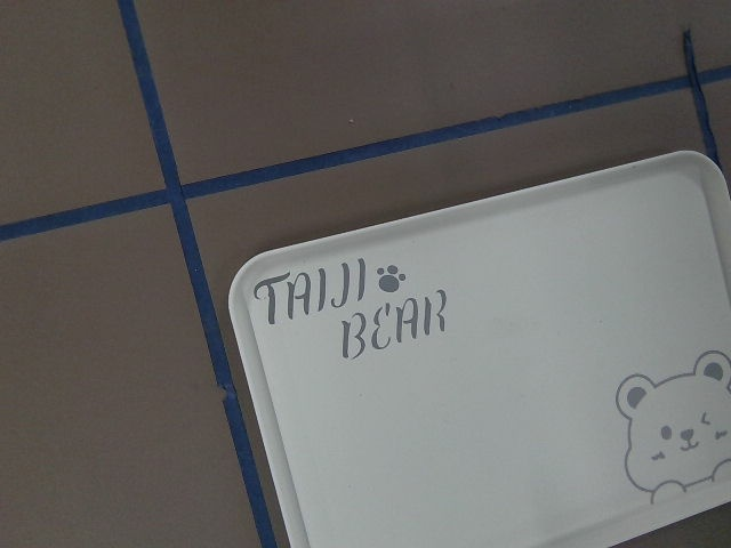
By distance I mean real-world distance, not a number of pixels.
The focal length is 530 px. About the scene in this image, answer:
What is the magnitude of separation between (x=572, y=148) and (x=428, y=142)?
11.1cm

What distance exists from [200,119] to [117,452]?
22.6cm

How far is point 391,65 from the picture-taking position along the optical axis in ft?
1.235

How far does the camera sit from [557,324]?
39.0cm

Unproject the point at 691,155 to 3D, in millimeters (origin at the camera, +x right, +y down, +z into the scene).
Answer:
(245, -92, 399)

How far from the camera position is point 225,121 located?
358 millimetres

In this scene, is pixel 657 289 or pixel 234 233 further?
pixel 657 289

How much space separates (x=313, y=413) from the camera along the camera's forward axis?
362 millimetres

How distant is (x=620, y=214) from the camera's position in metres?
0.399

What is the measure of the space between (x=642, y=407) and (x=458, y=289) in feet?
0.553

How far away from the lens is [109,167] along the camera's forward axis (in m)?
0.347

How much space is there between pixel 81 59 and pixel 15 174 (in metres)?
0.085

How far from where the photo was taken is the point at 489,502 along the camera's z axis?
37.8cm

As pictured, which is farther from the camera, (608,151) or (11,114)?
(608,151)

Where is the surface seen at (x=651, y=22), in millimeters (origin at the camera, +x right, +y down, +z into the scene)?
(221, -197, 408)

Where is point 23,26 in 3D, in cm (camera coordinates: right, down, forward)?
(-22.1, -16.1, 33.9)

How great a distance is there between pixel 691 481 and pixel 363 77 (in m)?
0.390

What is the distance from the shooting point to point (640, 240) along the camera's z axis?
401 mm

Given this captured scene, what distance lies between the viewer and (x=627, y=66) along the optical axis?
404 millimetres

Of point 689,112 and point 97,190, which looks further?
point 689,112

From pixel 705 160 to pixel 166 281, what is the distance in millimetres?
402
